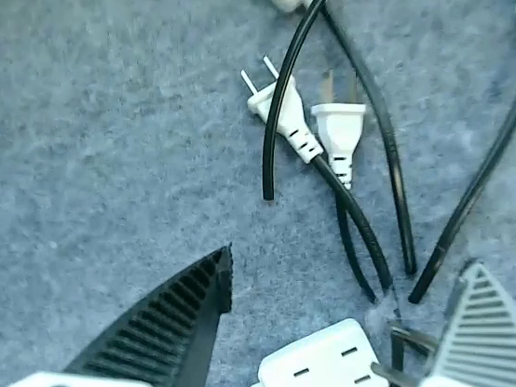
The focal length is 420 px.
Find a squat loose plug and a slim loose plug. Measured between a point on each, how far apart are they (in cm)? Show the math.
Squat loose plug: pixel (340, 128), depth: about 18.1 cm
Slim loose plug: pixel (281, 109), depth: about 18.5 cm
Offset in the image plane: about 2.7 cm
Depth offset = 18.5 - 18.1 = 0.4 cm
Straight-line distance = sqrt(offset in the image plane^2 + depth offset^2) = sqrt(2.7^2 + 0.4^2) = 2.7 cm
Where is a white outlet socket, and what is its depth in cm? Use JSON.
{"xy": [317, 380], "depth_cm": 17.4}
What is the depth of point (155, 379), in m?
0.083
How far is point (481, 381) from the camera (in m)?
0.076
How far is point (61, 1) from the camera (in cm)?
21.0
